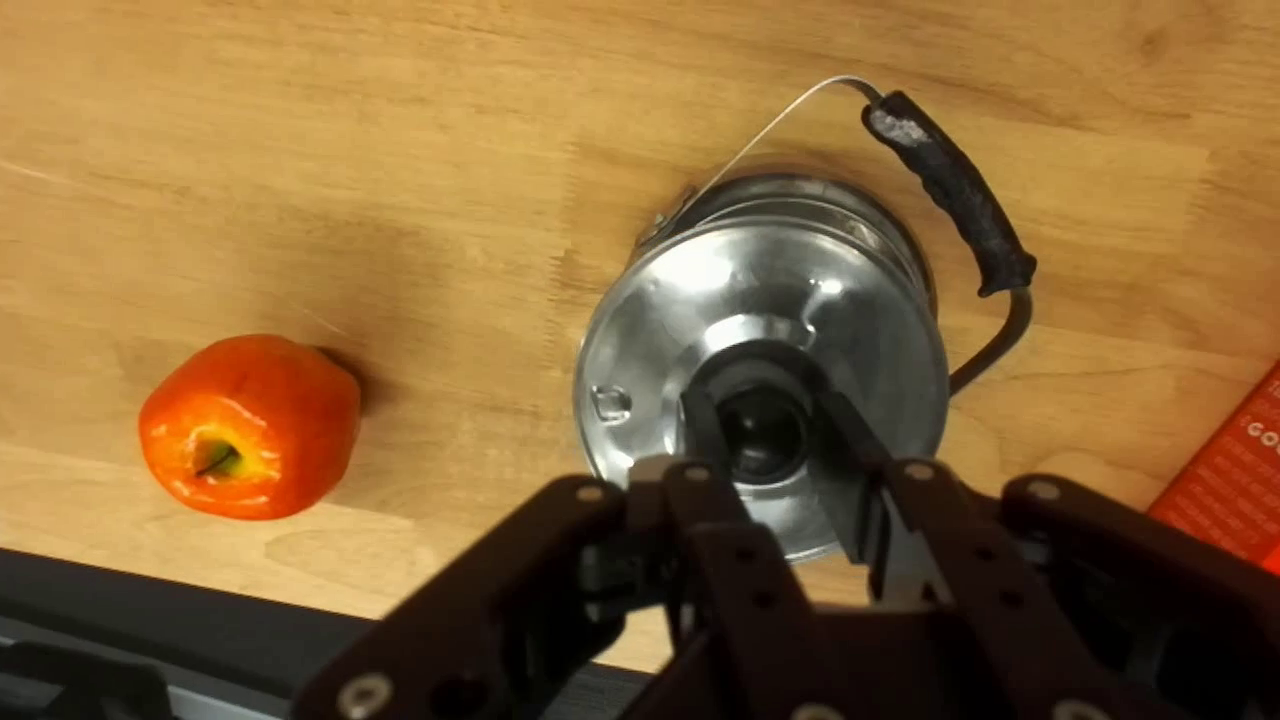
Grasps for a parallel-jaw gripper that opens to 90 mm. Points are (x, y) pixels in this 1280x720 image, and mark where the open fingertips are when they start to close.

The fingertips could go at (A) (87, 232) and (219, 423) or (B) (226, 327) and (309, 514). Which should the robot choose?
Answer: B

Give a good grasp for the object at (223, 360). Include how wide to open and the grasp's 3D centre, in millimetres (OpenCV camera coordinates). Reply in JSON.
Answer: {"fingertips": [[182, 342], [334, 509]], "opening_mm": 90, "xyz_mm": [-157, 27, 302]}

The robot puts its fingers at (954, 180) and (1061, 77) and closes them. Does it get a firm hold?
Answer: No

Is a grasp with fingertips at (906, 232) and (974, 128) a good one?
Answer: Yes

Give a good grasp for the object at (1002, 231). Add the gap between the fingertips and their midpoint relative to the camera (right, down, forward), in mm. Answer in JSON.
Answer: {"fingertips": [[899, 227], [998, 161]], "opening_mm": 38, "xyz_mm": [107, -59, 258]}

